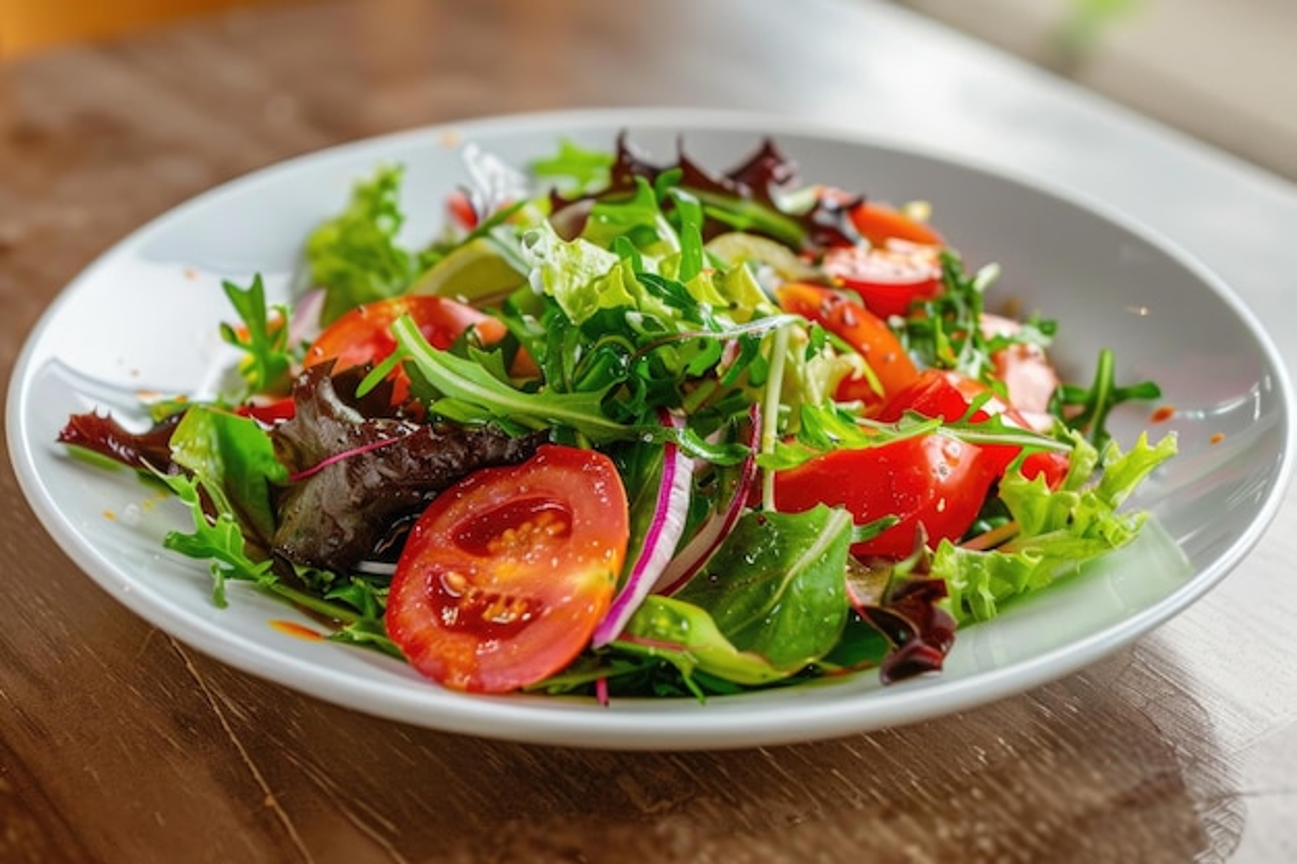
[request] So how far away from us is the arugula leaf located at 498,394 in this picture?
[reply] Roughly 46.7 cm
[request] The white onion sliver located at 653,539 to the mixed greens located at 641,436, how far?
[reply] Roughly 3.0 cm
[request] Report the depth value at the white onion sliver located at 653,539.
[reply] Roughly 44.6 cm
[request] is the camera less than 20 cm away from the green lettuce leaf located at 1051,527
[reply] No
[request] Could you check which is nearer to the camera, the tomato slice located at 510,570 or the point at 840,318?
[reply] The tomato slice located at 510,570
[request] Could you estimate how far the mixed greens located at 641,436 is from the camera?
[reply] Roughly 46.8 cm
